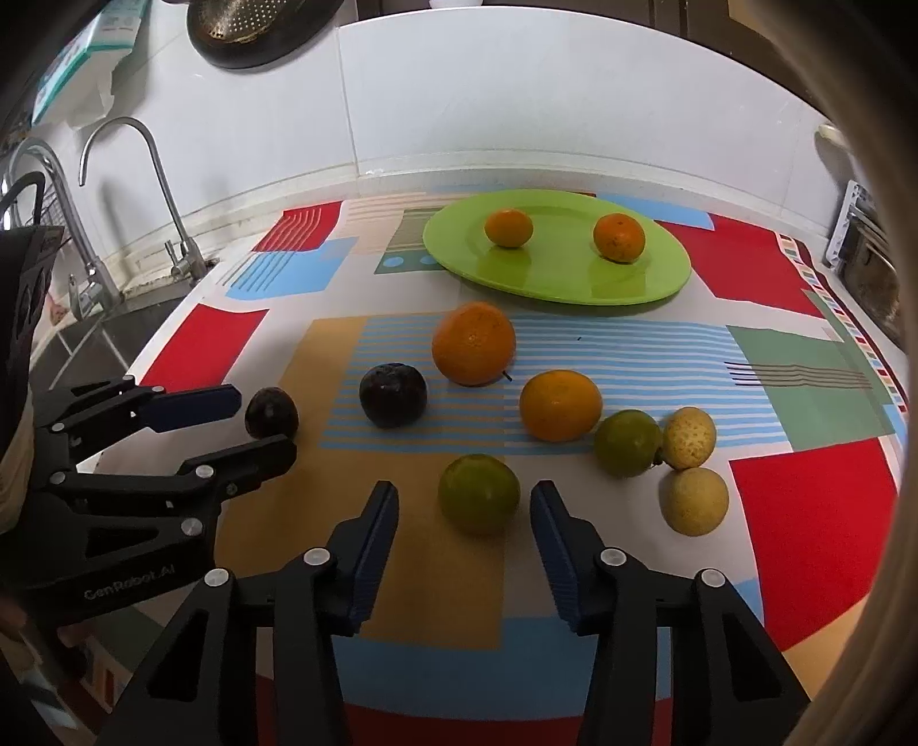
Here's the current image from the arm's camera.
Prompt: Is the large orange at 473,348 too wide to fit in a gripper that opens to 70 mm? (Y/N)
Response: N

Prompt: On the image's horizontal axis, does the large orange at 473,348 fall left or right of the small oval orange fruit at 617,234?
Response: left

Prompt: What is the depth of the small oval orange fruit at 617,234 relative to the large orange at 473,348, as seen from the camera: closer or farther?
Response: farther

